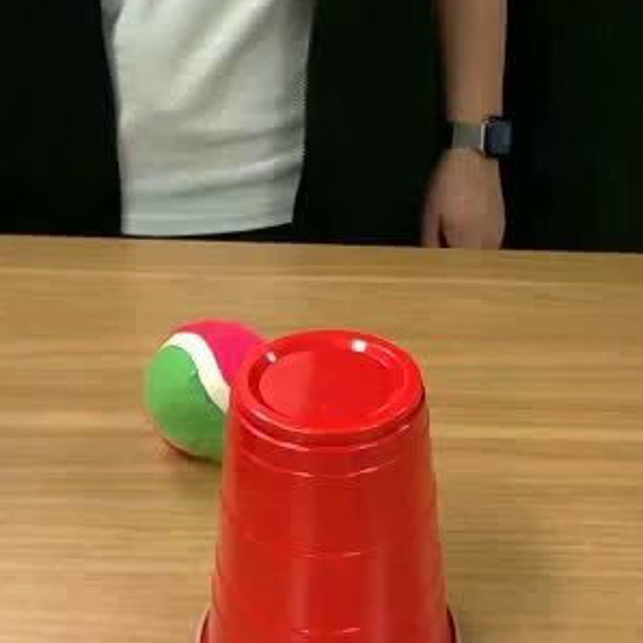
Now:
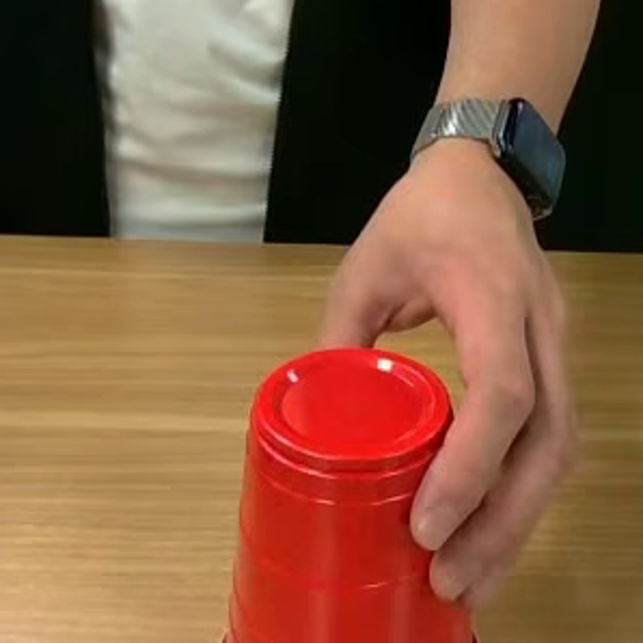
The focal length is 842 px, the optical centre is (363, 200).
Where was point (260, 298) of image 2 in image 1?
[259, 298]
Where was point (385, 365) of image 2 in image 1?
moved
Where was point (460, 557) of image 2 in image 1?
moved
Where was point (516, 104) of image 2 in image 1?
moved
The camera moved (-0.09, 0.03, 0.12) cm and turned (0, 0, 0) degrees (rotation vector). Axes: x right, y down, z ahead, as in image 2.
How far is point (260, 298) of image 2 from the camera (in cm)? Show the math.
In image 1: (259, 298)
Lens distortion: small
Corrected for the turn = (259, 298) rotated by (0, 0, 0) degrees = (259, 298)
Shift in x = 259 - 260 = -1 px, too small to triangulate
Depth ≈ 57.2 cm
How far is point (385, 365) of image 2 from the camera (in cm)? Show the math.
In image 1: it moved, so can't triangulate
Depth ≈ 25.9 cm
